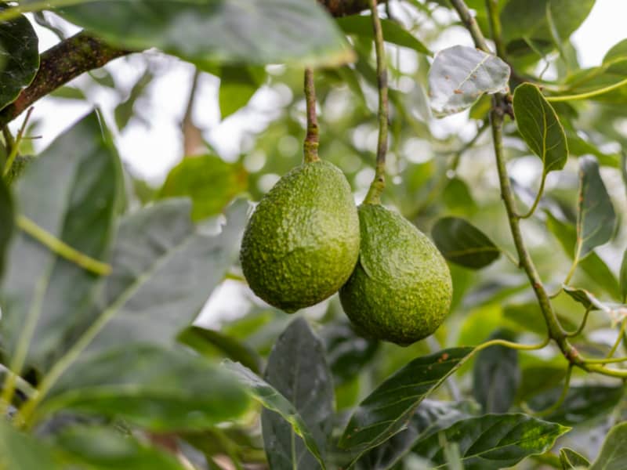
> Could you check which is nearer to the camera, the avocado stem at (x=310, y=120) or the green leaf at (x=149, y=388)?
green leaf
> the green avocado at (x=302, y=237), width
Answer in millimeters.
74
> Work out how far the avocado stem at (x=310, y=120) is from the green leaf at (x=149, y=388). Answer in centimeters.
31.8
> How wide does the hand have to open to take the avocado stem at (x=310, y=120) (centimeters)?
0.7
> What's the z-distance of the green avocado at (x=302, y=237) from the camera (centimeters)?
66.8
